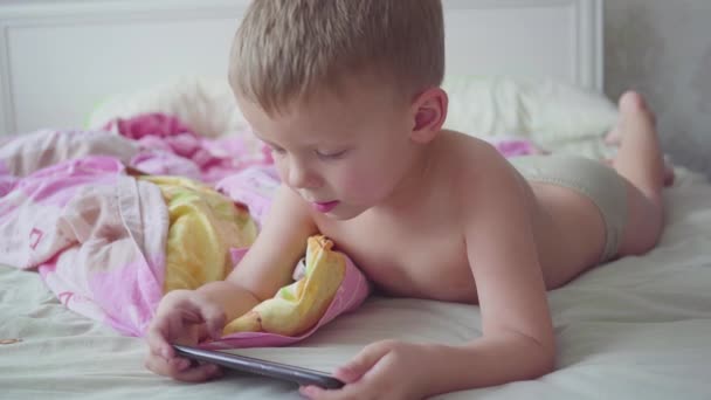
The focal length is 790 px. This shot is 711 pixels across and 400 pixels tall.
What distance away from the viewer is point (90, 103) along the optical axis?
8.97ft

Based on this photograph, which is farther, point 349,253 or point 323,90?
point 349,253

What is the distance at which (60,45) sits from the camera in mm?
2705

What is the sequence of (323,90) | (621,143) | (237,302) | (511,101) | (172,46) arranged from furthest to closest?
(172,46) → (511,101) → (621,143) → (237,302) → (323,90)

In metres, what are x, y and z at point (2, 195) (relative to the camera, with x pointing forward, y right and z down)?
(1.41, -0.63, -0.01)

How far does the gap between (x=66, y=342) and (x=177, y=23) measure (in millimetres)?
1921

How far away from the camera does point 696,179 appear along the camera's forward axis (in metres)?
1.81

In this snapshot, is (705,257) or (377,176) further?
(705,257)

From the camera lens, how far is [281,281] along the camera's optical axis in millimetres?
1020

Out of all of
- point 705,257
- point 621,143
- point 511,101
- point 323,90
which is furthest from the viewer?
point 511,101

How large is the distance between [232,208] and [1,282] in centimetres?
35

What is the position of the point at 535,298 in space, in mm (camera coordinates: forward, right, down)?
(839, 191, 105)

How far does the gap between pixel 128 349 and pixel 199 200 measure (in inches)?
13.4

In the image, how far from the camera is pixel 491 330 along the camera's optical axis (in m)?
0.83

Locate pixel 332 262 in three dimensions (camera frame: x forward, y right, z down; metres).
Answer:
(0.96, -0.03, 0.08)

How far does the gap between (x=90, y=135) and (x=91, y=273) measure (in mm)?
646

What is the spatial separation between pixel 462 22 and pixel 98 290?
1789 mm

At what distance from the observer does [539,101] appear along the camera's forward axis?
2162mm

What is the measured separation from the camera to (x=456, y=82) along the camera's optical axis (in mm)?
2285

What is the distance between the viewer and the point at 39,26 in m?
2.71

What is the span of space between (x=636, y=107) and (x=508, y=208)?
92cm

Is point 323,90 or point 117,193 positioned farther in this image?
point 117,193

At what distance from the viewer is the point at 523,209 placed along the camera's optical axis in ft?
2.95
